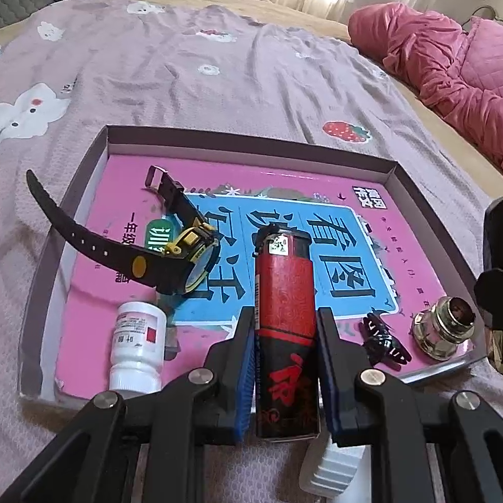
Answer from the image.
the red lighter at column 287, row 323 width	0.021m.
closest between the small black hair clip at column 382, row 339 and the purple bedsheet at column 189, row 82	The small black hair clip.
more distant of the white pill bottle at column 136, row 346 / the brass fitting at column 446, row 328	The brass fitting.
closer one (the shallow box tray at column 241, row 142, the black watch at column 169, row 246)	The black watch.
